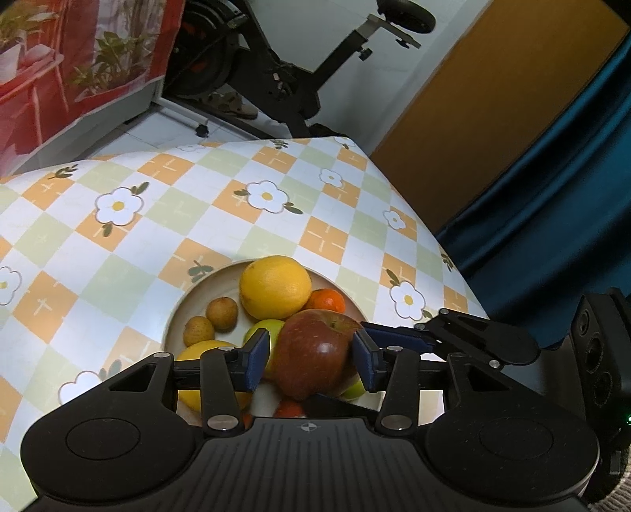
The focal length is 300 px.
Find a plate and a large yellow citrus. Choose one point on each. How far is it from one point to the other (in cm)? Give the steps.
Plate: at (222, 281), depth ≈ 25.3 cm
Large yellow citrus: at (275, 285), depth ≈ 23.4 cm
Offset across the image ≈ 4.9 cm
Depth offset = 25.3 − 23.4 = 1.9 cm
Total distance = √(offset across the image² + depth offset²) = √(4.9² + 1.9²) = 5.3 cm
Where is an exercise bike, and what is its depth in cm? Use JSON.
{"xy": [209, 57], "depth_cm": 89.6}
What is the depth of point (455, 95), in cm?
57.0
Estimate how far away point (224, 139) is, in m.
1.12
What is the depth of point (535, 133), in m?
0.54
